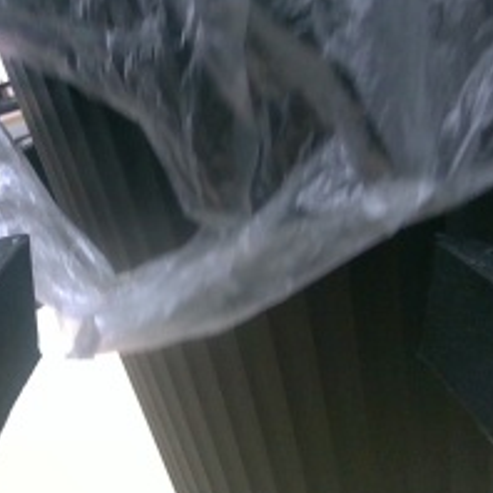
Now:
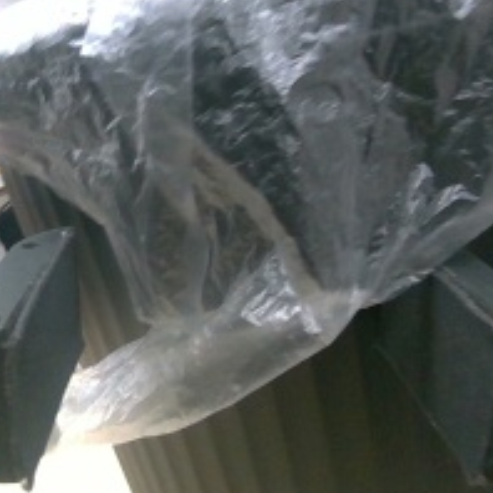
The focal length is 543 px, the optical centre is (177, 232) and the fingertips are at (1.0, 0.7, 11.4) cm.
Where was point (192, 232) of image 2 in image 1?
[242, 122]
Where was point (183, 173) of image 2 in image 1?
[236, 48]
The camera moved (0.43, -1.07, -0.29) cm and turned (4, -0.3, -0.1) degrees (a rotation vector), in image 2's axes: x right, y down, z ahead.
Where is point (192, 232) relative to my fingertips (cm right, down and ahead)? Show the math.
In image 1: (242, 122)
Lens distortion: small
With the camera's turn undone = (242, 122) rotated by (-4, 0.3, 0.1) degrees = (244, 161)
Parallax in y = 161 - 232 = -71 px
Pixels from centre = 161 - 232 = -71 px
Depth = (focal length * move down - pixels from centre * move ahead) / parallax = (543 * (-1.07) - (-71) * (-0.29)) / (-71) = (-581.01 - 20.59) / (-71) = -601.6 / (-71) = 8.5 cm
Right of the camera = (x - centre x) * depth / focal length = (192 - 177) * 8.5 / 543 = 0.2 cm
Down from the camera = (y - centre y) * depth / focal length = (232 - 232) * 8.5 / 543 = 0.0 cm
From the fingertips = (right, down, depth) - fingertips = (0.2, 0.0, 8.5) - (1.0, 0.7, 11.4) = (-0.8, -0.7, -2.9) cm
Between the fingers? maybe
